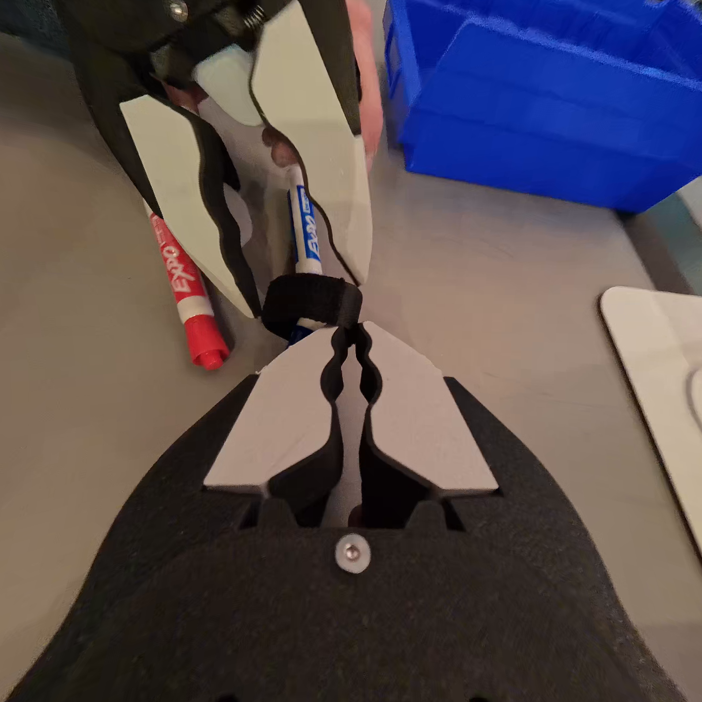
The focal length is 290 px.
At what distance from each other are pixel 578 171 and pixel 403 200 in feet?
0.533

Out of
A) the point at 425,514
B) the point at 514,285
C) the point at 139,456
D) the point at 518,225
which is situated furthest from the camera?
the point at 518,225

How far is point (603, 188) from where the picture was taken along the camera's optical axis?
28.2 centimetres

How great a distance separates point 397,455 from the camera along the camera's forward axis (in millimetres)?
70

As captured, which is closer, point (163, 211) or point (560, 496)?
point (560, 496)

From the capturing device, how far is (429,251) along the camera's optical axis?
0.234m

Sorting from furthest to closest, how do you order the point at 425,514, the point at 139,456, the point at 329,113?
the point at 139,456 → the point at 329,113 → the point at 425,514

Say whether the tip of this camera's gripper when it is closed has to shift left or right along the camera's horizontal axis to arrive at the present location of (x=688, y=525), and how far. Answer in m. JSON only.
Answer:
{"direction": "right", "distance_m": 0.211}

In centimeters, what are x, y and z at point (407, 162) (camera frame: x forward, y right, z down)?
(26.0, 5.0, -16.7)

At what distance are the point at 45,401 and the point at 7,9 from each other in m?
0.242

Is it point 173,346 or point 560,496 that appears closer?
point 560,496

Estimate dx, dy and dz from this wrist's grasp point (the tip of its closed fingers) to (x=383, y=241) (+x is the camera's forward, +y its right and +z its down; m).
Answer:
(0.085, 0.024, -0.074)

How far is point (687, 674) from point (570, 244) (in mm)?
293

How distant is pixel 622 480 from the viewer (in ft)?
0.617

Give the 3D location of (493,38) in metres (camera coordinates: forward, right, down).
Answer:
(0.174, 0.084, -0.185)

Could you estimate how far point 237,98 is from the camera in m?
0.125

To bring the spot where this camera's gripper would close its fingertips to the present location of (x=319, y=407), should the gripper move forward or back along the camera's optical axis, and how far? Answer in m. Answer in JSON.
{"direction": "back", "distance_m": 0.061}

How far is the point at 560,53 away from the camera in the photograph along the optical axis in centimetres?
18.1

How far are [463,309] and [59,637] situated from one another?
0.227 meters

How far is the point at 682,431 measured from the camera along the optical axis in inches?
8.17

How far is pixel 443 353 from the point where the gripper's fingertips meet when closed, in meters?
0.084

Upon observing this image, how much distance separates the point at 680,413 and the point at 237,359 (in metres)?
0.311

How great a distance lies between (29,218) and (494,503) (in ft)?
0.903

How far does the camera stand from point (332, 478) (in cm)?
7.6

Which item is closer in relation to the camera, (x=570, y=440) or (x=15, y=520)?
(x=15, y=520)

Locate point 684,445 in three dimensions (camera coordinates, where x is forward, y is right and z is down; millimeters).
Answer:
(203, 230, 65)

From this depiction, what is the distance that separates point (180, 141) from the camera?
0.115 meters
